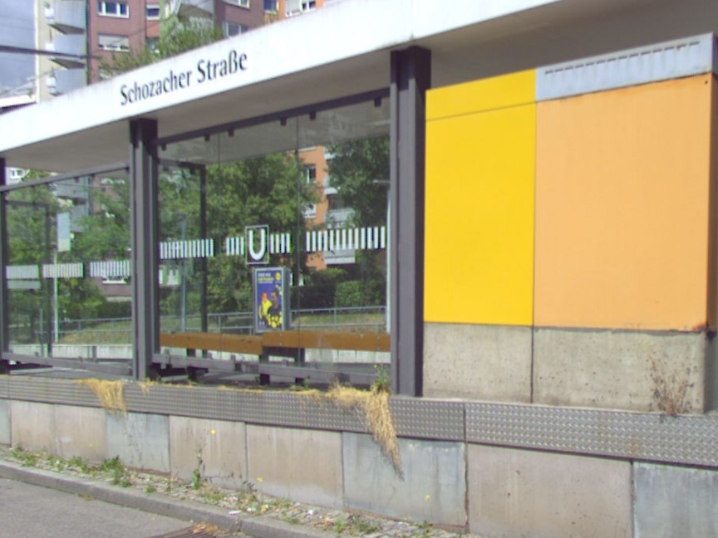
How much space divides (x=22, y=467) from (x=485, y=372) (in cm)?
597

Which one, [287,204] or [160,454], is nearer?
[160,454]

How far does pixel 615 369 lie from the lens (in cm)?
462

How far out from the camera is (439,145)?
5603 millimetres

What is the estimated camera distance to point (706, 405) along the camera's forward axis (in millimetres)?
4243

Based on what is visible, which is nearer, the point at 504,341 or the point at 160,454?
the point at 504,341

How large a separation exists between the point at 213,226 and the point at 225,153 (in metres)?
28.2

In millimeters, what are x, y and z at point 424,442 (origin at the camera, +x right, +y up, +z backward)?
(453, -1153, -5609)

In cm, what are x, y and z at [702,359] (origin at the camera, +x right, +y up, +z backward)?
(184, -47, -428)

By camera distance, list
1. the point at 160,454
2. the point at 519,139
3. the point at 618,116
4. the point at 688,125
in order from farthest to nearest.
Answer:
the point at 160,454, the point at 519,139, the point at 618,116, the point at 688,125

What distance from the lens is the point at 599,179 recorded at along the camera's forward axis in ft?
15.7

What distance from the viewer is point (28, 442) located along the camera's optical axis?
10.0m

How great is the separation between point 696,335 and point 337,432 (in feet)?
9.36

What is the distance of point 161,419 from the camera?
26.2 ft

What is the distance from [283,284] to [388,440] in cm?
1857

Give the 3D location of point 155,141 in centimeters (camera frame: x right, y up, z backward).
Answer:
(-196, 119, -833)

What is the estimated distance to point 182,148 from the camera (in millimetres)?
10029

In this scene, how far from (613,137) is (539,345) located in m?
1.28

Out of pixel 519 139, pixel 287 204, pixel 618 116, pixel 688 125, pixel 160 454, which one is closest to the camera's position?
pixel 688 125

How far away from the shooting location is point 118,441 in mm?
8492

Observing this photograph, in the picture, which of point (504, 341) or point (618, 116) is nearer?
point (618, 116)

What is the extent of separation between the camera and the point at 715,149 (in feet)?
14.0

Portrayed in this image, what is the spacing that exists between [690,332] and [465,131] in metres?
1.98
